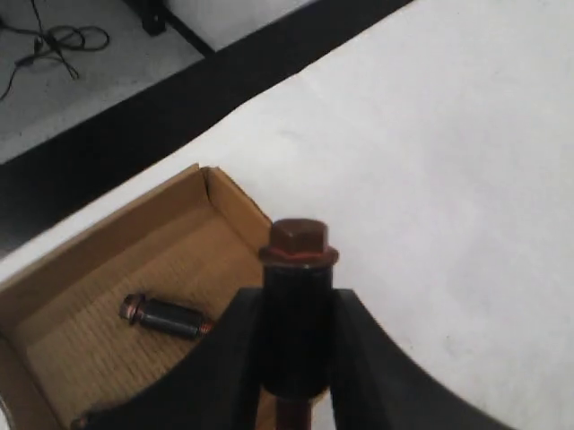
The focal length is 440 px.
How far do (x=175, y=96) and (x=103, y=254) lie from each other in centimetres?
14.9

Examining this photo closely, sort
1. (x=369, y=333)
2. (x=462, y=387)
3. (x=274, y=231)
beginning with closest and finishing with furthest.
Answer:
(x=369, y=333)
(x=274, y=231)
(x=462, y=387)

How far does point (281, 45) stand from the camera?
16.27 inches

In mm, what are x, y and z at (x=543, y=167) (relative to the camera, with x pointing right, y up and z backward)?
(216, 24, -378)

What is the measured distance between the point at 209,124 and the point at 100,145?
83mm

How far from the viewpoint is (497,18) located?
1.528 feet

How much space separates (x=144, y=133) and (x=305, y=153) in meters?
0.13

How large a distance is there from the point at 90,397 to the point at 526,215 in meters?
0.33

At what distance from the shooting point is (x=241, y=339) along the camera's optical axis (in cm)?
8.8

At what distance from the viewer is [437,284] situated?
0.32 m

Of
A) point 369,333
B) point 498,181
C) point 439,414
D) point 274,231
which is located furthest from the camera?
point 498,181

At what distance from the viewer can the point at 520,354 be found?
0.30m

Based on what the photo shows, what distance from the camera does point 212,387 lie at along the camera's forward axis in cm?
7.1

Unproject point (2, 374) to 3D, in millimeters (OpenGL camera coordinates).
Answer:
(-148, -93, -232)

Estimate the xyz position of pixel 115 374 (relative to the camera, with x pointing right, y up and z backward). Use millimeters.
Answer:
(-101, -105, -262)

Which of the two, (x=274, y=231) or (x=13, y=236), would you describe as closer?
(x=274, y=231)

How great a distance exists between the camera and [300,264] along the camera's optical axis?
0.343 ft

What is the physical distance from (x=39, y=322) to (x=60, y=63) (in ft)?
4.18

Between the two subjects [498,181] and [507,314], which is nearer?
[507,314]

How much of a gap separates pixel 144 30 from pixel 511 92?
1.26 m

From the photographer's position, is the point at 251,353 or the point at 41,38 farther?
the point at 41,38

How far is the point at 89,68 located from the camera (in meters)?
1.34

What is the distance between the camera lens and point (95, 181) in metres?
0.32
